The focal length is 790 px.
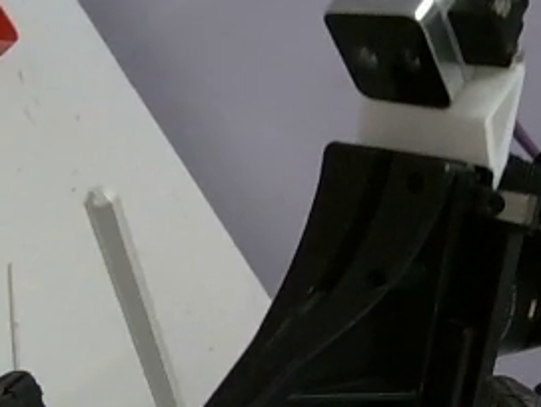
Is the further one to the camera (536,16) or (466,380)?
(536,16)

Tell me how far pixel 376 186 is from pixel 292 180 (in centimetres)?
57.5

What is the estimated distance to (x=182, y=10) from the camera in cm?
85.3

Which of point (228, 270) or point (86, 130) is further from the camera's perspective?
point (228, 270)

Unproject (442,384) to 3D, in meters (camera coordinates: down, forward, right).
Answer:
(0.059, 0.251, 0.056)

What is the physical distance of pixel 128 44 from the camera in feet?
2.888

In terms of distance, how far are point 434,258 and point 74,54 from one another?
1.900 ft

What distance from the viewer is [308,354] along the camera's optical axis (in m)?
0.232

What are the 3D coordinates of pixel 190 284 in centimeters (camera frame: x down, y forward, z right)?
(7.3, 69.7, -7.1)

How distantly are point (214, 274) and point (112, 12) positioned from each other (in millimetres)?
327

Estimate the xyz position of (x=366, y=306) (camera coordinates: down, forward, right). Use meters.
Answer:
(0.032, 0.237, 0.029)

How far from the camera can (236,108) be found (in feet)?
2.781

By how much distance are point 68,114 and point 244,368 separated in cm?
50.3

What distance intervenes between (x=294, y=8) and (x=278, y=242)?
0.239 metres

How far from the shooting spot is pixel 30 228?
569 millimetres

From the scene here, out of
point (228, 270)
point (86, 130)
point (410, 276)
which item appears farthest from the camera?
point (228, 270)

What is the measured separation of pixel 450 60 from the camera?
0.856ft

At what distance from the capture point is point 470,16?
0.251 m

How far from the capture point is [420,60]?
10.22 inches

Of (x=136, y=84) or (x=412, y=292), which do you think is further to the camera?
(x=136, y=84)

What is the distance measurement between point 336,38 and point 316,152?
0.552 meters

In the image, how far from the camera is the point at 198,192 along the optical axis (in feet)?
2.636

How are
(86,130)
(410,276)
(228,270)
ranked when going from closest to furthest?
(410,276) → (86,130) → (228,270)
